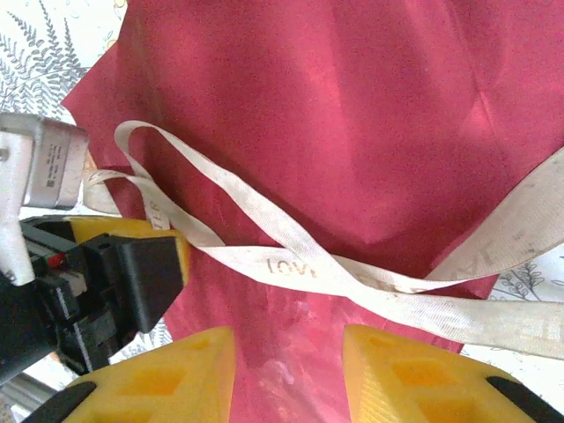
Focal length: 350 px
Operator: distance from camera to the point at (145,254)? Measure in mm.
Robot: ~187 millimetres
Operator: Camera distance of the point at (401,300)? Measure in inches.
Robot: ~6.0 inches
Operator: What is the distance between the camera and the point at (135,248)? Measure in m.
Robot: ~0.181 metres
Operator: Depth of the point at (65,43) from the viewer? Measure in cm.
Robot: ~24.5 centimetres
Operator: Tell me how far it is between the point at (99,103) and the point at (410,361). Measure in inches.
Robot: ~10.0 inches
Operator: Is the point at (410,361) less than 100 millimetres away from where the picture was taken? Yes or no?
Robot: Yes
